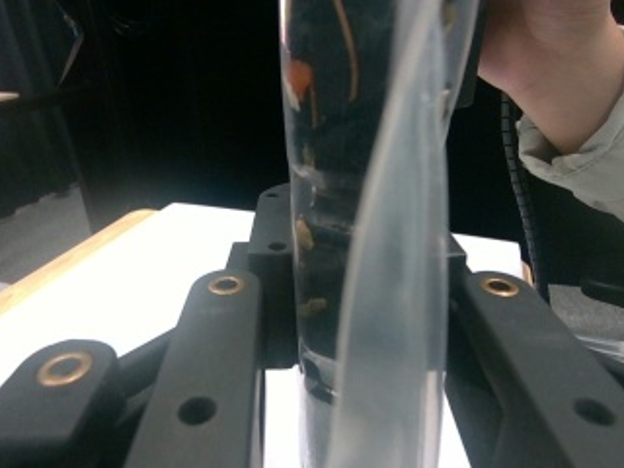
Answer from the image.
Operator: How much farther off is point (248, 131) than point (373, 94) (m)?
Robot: Around 1.199 meters.
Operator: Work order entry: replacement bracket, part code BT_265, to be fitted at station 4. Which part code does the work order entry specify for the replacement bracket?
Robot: BT_265
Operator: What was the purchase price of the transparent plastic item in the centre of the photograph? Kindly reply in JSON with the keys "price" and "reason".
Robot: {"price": null, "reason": "The purchase price cannot be determined from the photograph."}
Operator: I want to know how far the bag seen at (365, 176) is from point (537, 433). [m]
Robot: Around 0.043 meters.
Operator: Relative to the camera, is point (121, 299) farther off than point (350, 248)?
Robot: Yes.
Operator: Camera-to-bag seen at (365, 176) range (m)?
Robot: Around 0.070 meters.
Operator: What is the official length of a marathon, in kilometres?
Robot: 42.195 kilometres
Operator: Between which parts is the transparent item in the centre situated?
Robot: Between the black gripper arms
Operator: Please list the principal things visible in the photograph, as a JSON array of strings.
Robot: ["clear plastic packaging", "black gripper arms", "hand", "light-coloured sleeve", "white surface with a wooden edge", "black cable"]
